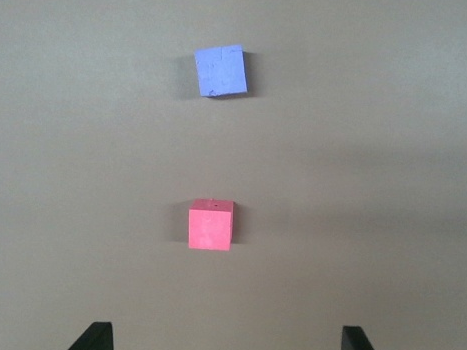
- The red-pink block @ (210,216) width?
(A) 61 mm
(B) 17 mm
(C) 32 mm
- (A) 61 mm
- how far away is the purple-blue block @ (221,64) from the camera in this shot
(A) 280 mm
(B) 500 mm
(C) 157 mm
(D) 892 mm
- (B) 500 mm
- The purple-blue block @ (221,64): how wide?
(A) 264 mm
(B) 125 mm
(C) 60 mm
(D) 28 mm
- (C) 60 mm
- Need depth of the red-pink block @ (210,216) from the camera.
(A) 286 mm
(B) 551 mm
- (B) 551 mm
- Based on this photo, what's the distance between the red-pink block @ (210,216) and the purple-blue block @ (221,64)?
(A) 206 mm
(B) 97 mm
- (A) 206 mm
